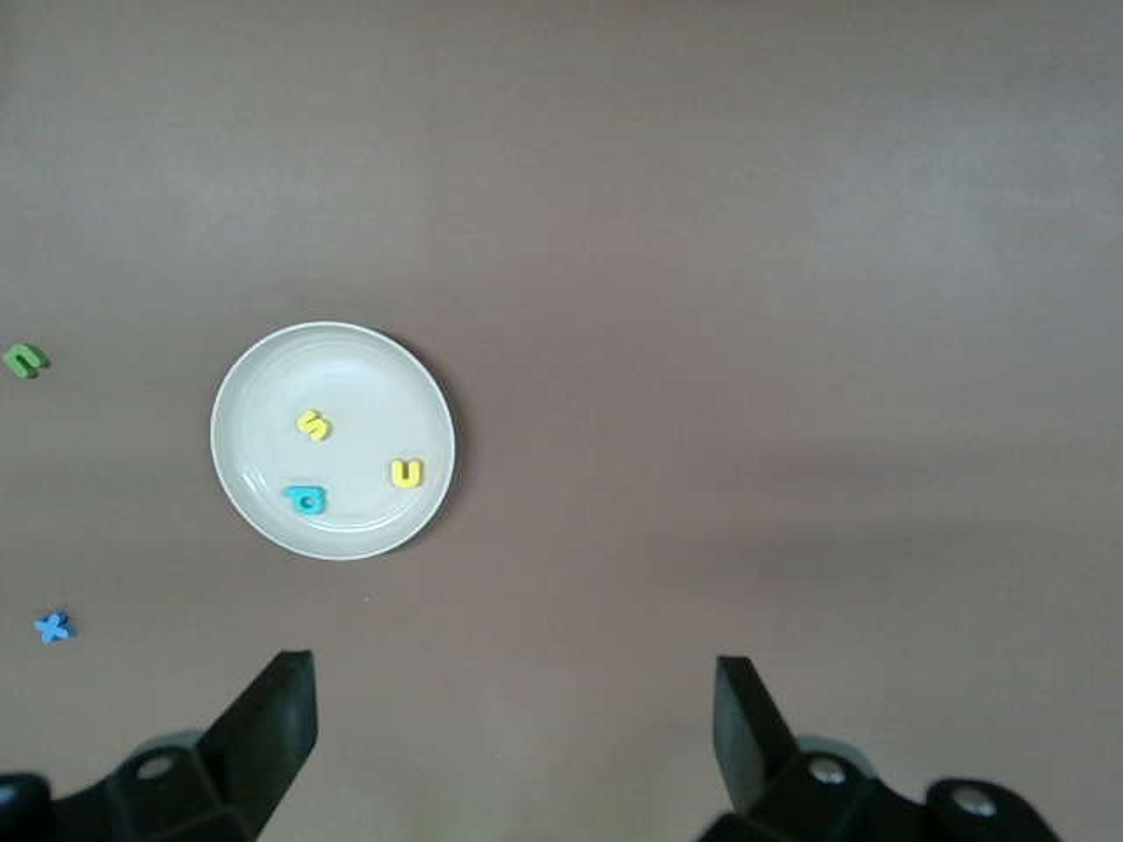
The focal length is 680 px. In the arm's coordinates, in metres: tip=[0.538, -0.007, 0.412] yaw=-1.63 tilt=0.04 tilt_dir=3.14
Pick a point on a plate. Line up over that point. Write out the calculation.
Plate: at (334, 439)
Spot straight below the gripper: (547, 419)
Offset right in the image ≈ -0.179 m
Offset up in the image ≈ -0.015 m
Image right, in the arm's axes = (cos(yaw), sin(yaw)) = (cos(-1.63), sin(-1.63)) = (-0.059, -0.998)
Image up, in the arm's axes = (-sin(yaw), cos(yaw)) = (0.998, -0.059)
Move = offset right × image right + offset up × image up = -0.179 × (-0.059, -0.998) + (-0.015) × (0.998, -0.059) = (-0.004, 0.180) m
Goal = tip + move = (0.538, -0.007) + (-0.004, 0.180) = (0.534, 0.173) m
Length of the move = √((-0.004)² + 0.180²) = 0.180 m
Lined up before the move (within 0.02 m)? 0.180 ≥ 0.02, so no
